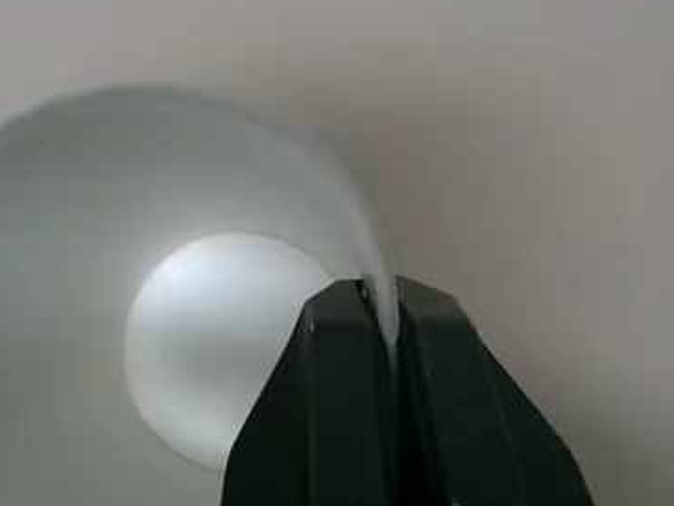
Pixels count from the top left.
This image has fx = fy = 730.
- How far does the camera sit from the point at (76, 337) in centimetres? A rough figure will do. Return JSON.
- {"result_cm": 13}
- is the camera less than 30 cm away from the point at (87, 366)
Return JSON.
- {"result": true}
- Report the depth value at the point at (429, 473). (Unit: centimetres) A rough figure will do. Return JSON.
- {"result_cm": 6}
- For this image, determine the depth of the point at (578, 484). (Unit: centimetres) A rough figure will do. Return JSON.
- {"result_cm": 6}
- How far is the point at (578, 484) to the point at (76, 337) in centimetres? A rough figure will do. Return JSON.
- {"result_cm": 9}
- What's the distance to the point at (272, 434) from the camera position in centimetres? A rough figure will do. Return JSON.
- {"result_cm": 7}
- If you measured straight from the point at (272, 434) to the point at (475, 338) with a ruler, what would you get in centimetres? A rough figure will do. Return JSON.
- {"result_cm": 2}
- Estimate depth: the point at (481, 372). (Unit: centimetres) A rough figure will do. Return JSON.
- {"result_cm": 7}
